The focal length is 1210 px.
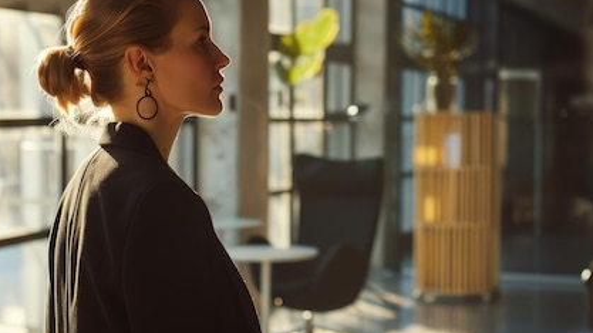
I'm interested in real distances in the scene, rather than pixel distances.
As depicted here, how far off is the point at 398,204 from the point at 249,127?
11.2 feet

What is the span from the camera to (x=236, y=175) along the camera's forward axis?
852cm

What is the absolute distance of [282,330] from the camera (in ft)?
27.7

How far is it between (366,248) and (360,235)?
185mm

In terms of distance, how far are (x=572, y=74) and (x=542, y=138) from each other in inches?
25.7

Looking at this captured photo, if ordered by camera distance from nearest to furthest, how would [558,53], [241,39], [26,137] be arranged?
[26,137] < [241,39] < [558,53]

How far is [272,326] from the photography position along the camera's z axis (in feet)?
28.6

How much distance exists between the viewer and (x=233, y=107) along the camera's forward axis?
8527 millimetres

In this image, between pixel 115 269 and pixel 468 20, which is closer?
pixel 115 269

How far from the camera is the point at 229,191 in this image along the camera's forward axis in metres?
8.55

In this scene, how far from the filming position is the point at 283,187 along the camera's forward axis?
9873 mm

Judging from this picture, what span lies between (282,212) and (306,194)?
1709 mm

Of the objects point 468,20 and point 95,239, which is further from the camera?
point 468,20

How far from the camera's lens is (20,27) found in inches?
255

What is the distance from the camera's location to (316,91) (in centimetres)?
1043

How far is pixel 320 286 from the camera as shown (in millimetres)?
7101

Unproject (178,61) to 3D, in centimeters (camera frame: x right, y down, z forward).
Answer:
(-17, -15, 172)

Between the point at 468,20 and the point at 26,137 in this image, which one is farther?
the point at 468,20

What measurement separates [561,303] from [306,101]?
2687 mm

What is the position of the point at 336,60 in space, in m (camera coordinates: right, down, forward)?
(0.35, -0.95, 10.87)

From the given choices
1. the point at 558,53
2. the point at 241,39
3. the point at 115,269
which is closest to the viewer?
the point at 115,269

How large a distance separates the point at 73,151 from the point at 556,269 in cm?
590

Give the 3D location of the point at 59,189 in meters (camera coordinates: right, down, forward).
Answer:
(-1.37, 0.14, 6.99)
